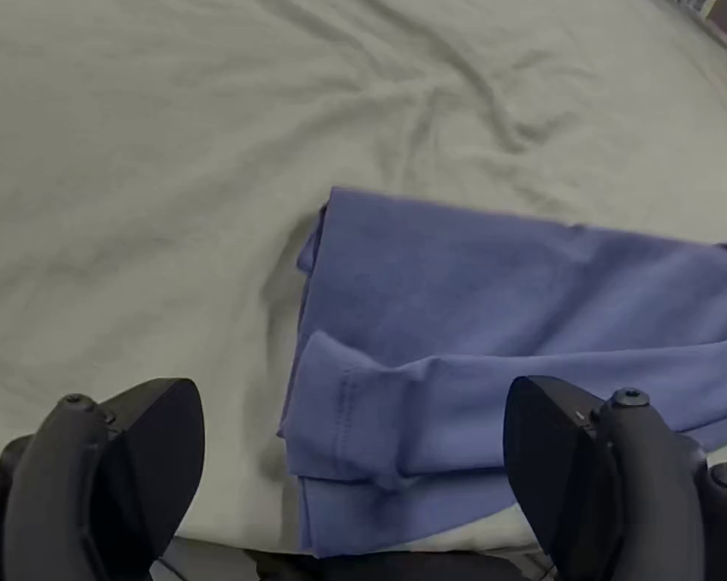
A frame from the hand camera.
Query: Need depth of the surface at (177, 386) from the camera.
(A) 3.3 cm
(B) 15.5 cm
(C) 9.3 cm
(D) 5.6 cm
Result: C
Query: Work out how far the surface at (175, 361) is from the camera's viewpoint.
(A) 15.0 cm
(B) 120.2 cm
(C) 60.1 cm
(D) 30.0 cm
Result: A
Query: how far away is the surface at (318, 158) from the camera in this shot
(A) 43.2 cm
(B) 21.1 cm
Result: B
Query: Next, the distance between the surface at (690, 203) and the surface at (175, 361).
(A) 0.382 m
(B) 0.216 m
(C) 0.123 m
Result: A
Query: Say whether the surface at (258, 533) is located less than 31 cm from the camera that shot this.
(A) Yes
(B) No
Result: A
